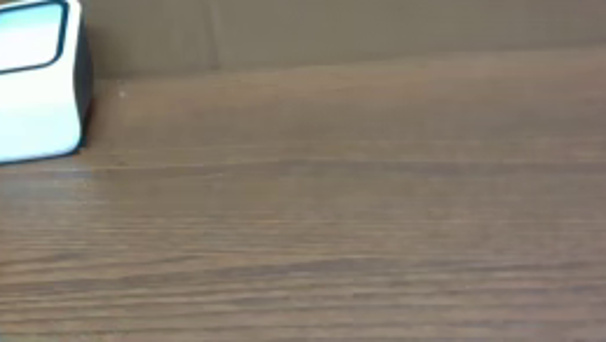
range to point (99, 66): 67.5 cm
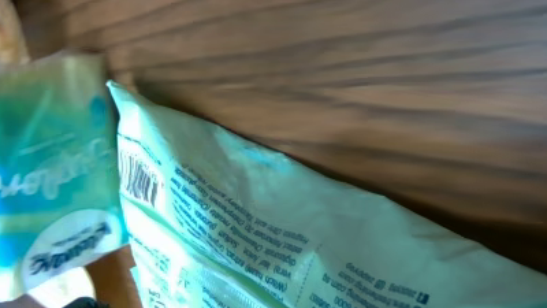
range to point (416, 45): 8.0 cm
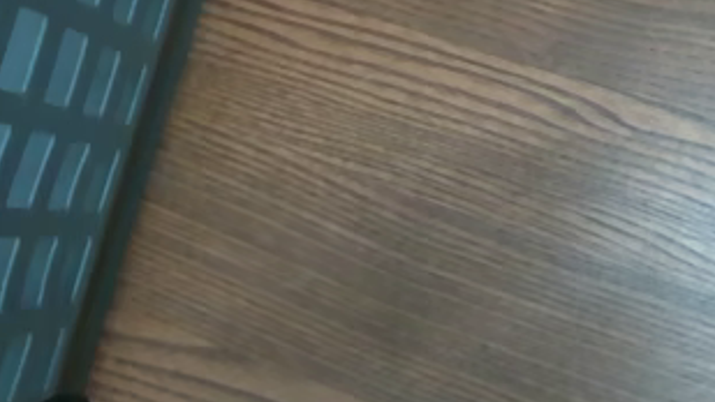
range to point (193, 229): 36.3 cm
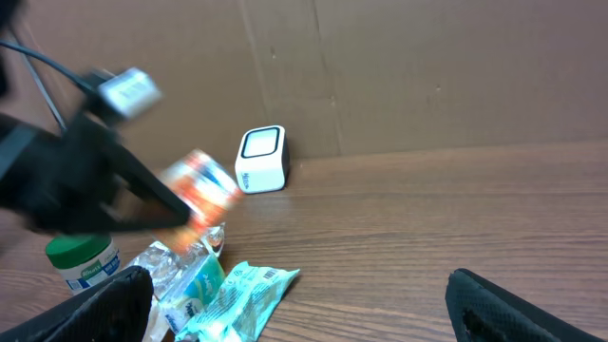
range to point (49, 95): 90.4 cm
